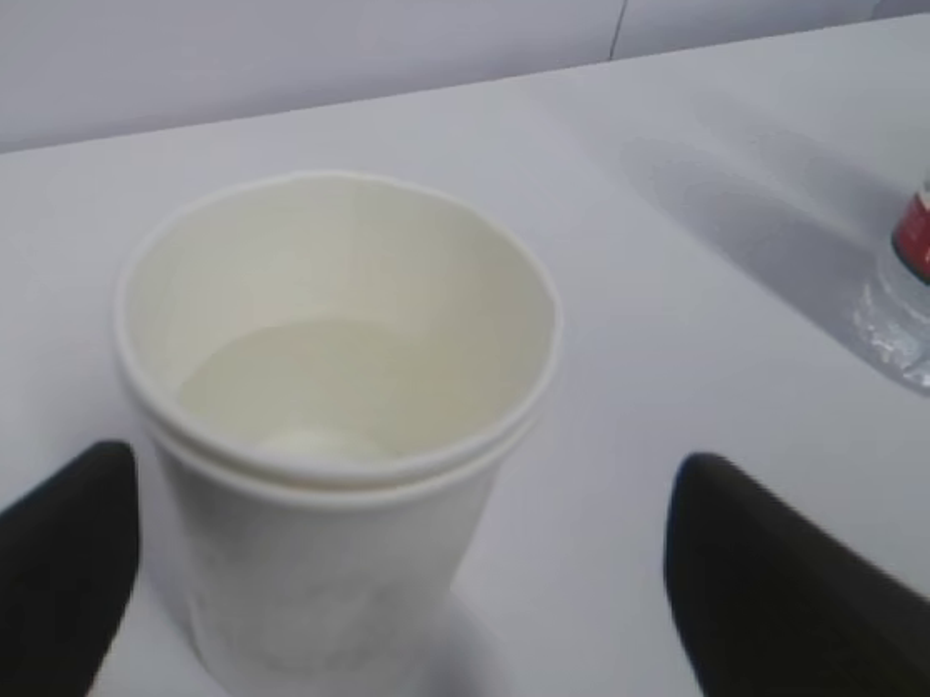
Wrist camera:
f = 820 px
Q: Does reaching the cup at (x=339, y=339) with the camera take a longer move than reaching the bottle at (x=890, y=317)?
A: No
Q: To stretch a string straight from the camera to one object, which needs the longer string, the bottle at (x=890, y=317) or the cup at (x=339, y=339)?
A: The bottle
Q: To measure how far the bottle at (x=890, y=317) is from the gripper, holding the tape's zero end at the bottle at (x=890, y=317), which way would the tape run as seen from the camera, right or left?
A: Left
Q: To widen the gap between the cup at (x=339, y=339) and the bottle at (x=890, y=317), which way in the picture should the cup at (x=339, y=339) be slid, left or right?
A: Left
